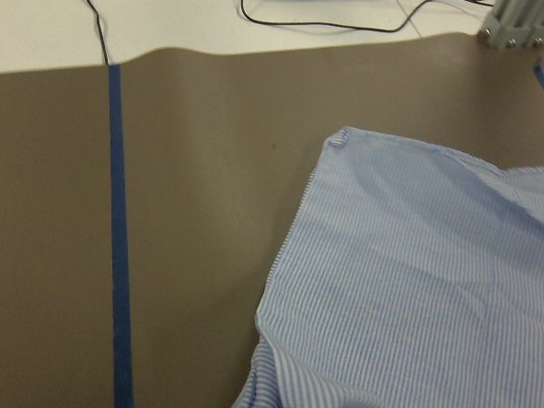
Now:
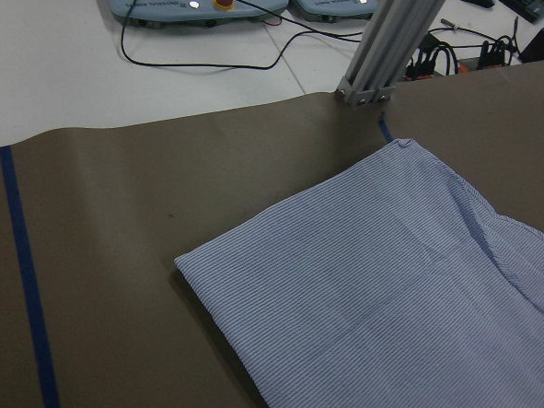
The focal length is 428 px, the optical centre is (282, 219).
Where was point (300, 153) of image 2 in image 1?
[432, 94]
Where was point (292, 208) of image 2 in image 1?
[418, 151]
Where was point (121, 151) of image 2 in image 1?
[228, 78]
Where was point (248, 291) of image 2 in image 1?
[357, 234]
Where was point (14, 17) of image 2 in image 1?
out of view
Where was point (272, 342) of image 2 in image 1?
[385, 296]
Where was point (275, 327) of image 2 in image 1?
[390, 280]
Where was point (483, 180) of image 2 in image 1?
out of view
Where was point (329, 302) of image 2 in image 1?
[462, 261]
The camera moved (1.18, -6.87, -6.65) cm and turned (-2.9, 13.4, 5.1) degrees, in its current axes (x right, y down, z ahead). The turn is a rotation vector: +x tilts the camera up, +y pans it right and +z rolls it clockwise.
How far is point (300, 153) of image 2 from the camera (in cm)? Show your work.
Same point in image 1: (432, 94)
Lens distortion: small
Corrected for the turn = (432, 94) rotated by (2.9, -13.4, -5.1) degrees = (316, 69)
Disparity in y = 69 - 153 = -84 px
Pixels from centre = 69 - 219 = -150 px
Depth = (focal length · move down - pixels from centre · move ahead) / disparity = (428 · (-6.87) - (-150) · (-6.65)) / (-84) = (-2940.36 - 997.5) / (-84) = -3937.86 / (-84) = 46.9 cm
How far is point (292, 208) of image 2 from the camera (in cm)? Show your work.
Same point in image 1: (418, 151)
Lens distortion: small
Corrected for the turn = (418, 151) rotated by (2.9, -13.4, -5.1) degrees = (307, 125)
Disparity in y = 125 - 208 = -83 px
Pixels from centre = 125 - 219 = -94 px
Depth = (focal length · move down - pixels from centre · move ahead) / disparity = (428 · (-6.87) - (-94) · (-6.65)) / (-83) = (-2940.36 - 625.1) / (-83) = -3565.46 / (-83) = 43.0 cm
